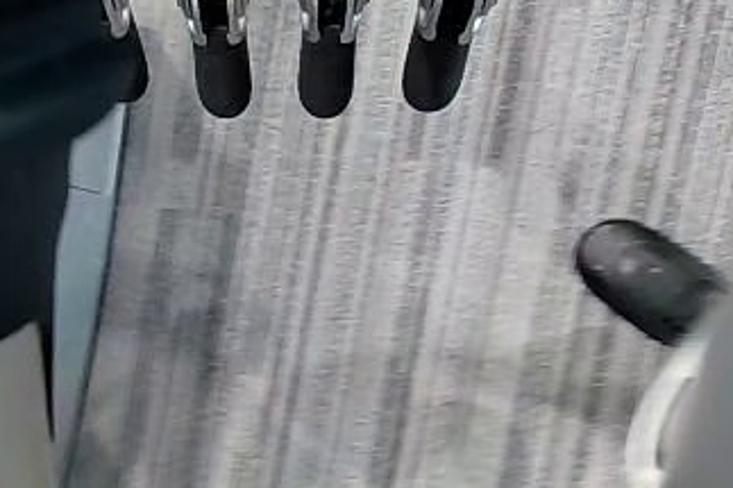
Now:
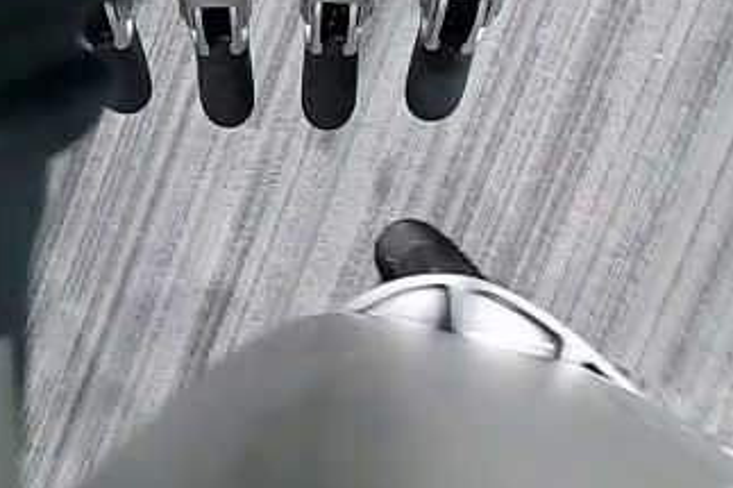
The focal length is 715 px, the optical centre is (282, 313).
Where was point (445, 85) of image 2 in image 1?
on the gripper
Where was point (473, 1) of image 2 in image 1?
on the gripper
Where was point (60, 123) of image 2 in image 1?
on the gripper
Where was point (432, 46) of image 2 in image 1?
on the gripper
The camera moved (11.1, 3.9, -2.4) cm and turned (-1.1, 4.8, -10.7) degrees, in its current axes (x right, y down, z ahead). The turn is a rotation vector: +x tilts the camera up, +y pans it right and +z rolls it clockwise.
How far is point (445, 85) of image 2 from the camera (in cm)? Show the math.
In image 1: it moves with the camera, so can't triangulate
Depth by eye ≈ 16.9 cm
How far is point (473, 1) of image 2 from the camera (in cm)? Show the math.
In image 1: it moves with the camera, so can't triangulate
Depth by eye ≈ 13.9 cm
